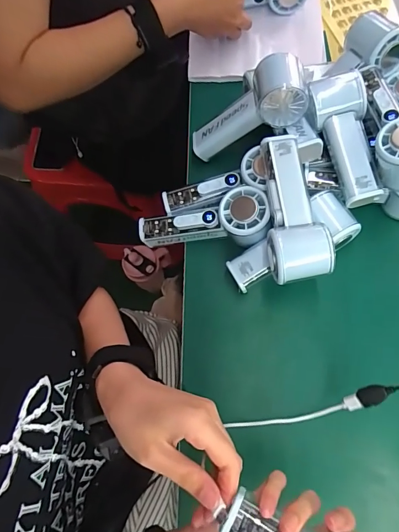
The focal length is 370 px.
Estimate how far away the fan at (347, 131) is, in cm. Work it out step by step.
Opposite edges: (331, 76), (359, 207)
Actual size ≈ 15.1 cm
Size in pixels = sqrt((359 - 331)^2 + (207 - 76)^2) = 134 px
Depth = focal length * actual size / size in pixels = 370 * 15.1 / 134 = 41.7 cm
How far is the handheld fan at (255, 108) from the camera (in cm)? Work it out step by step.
Opposite edges: (298, 58), (203, 161)
Actual size ≈ 16.4 cm
Size in pixels = sqrt((298 - 203)^2 + (161 - 58)^2) = 140 px
Depth = focal length * actual size / size in pixels = 370 * 16.4 / 140 = 43.3 cm
